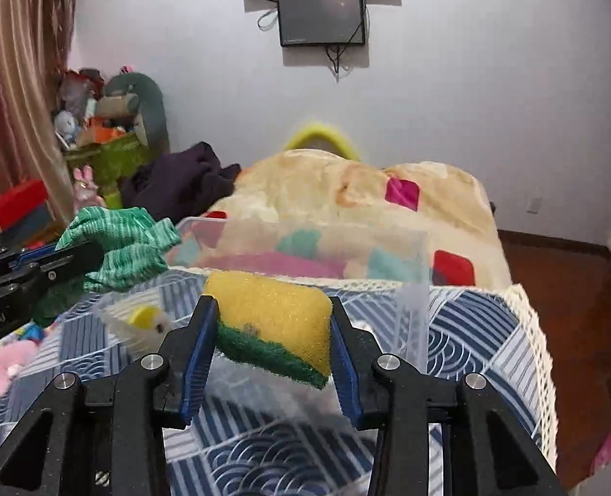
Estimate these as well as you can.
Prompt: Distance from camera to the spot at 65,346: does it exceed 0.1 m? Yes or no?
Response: Yes

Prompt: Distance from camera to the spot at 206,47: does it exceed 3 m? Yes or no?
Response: No

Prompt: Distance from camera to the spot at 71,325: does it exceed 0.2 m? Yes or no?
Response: Yes

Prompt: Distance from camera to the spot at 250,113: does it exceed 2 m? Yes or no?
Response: No

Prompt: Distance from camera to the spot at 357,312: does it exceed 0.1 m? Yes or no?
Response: Yes

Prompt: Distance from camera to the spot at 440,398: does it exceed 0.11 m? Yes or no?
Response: No

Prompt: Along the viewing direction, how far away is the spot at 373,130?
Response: The camera is 1.404 m from the spot at 373,130.

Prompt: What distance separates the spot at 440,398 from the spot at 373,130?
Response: The distance is about 1.503 m.

